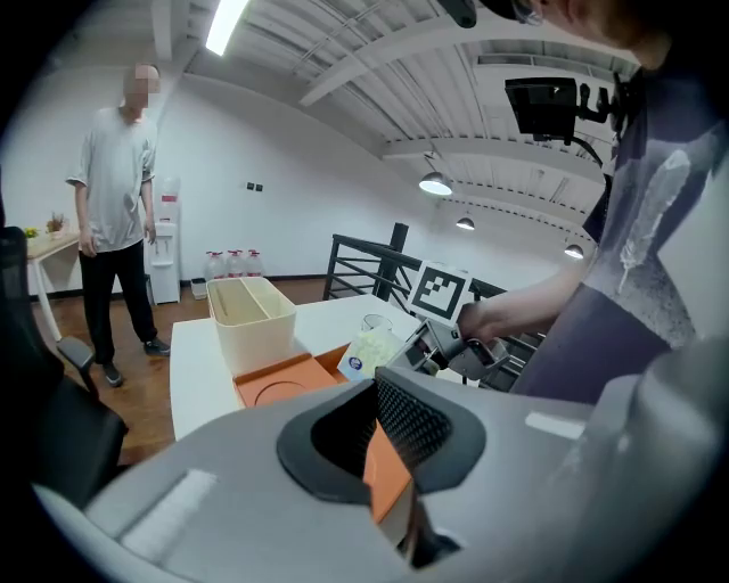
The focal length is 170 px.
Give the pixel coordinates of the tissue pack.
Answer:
[370,349]

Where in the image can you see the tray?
[280, 380]

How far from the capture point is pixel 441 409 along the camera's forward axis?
57mm

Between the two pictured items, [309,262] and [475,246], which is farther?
[475,246]

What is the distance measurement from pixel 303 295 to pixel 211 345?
2.230 meters

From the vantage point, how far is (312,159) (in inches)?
83.34

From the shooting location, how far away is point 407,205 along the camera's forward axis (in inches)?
145.33

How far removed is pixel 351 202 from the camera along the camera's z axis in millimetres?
2793

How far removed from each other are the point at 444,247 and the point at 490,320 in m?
4.512

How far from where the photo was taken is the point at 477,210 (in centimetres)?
362.9

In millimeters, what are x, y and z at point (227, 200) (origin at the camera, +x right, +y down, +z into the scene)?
(-1718, -1108, 1635)

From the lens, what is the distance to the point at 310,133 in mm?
1922

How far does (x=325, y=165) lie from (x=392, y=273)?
1.969 m

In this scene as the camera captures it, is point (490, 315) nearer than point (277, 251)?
Yes

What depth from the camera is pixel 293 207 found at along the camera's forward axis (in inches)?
87.63

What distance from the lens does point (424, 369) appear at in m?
0.207

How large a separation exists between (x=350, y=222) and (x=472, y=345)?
3044 millimetres

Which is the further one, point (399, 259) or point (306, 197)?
point (306, 197)

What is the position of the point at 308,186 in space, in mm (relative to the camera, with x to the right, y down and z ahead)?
(-862, -1543, 2238)
